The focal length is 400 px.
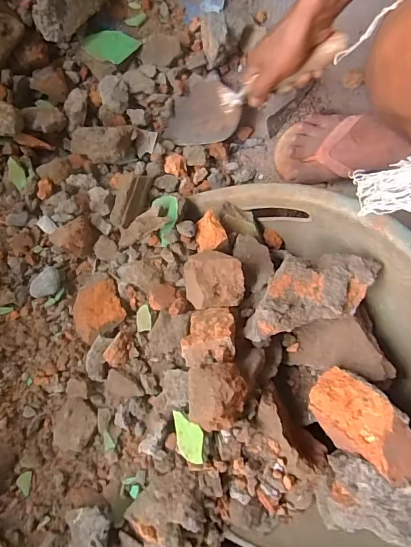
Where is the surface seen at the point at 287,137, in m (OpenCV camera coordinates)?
(0.114, -0.202, 0.553)

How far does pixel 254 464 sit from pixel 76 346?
23.5cm

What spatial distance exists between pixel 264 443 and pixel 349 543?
0.125 m

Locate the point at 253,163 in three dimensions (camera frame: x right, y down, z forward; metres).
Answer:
(0.066, -0.168, 0.562)

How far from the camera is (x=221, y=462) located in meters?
0.475

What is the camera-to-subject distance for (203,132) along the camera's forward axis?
1.795 ft

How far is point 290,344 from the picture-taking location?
512 millimetres

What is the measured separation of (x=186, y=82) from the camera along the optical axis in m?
0.548

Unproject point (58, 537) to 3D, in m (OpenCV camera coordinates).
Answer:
(-0.156, 0.262, 0.464)

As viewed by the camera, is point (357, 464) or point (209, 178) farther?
point (209, 178)

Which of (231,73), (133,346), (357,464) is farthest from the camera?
(231,73)

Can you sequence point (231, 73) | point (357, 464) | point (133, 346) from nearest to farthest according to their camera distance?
point (357, 464)
point (133, 346)
point (231, 73)

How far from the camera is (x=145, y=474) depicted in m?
0.472

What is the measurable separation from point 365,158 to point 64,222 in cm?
40.4

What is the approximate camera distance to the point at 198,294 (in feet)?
1.484

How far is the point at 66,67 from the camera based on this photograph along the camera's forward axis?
52.7 cm

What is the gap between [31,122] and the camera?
493mm

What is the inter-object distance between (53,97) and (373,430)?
550mm

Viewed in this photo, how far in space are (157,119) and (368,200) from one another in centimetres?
36.2

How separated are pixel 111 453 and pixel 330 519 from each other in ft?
0.787

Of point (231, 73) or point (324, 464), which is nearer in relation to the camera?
point (324, 464)

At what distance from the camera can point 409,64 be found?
20.4cm
